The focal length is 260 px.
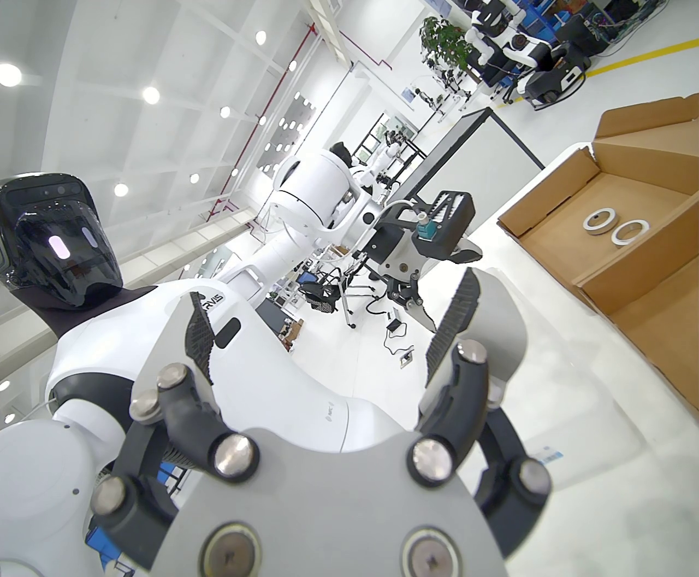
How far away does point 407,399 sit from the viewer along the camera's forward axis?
1646 millimetres

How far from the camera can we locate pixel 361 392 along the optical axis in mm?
2225

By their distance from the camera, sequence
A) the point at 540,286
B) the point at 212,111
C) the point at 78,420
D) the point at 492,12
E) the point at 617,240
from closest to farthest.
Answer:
the point at 78,420 → the point at 617,240 → the point at 540,286 → the point at 492,12 → the point at 212,111

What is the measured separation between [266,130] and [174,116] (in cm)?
214.4

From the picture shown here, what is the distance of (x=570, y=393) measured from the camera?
1.012ft

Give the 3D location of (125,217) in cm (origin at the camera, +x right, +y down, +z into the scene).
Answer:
(-345.9, -99.1, 423.1)

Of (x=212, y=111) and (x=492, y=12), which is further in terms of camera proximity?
(x=212, y=111)

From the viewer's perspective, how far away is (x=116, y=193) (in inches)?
150.06

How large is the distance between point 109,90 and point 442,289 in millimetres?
4204

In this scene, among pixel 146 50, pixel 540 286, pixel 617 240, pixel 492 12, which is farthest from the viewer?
pixel 146 50

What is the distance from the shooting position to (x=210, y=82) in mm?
3946

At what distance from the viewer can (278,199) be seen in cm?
32.8

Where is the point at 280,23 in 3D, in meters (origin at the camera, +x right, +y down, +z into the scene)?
(-0.924, -4.239, 4.158)

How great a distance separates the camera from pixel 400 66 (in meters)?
4.67

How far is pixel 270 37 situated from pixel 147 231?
3.99m

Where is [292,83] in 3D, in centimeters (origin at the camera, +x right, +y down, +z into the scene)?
(-89.0, -397.7, 524.3)

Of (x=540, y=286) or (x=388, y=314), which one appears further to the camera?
(x=388, y=314)

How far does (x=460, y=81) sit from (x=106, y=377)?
5378 mm

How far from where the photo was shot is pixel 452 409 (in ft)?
0.21

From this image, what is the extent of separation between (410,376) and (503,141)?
4.772ft

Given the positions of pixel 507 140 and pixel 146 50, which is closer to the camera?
pixel 507 140

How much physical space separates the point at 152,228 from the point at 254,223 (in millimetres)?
1927

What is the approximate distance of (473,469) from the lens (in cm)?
34.4
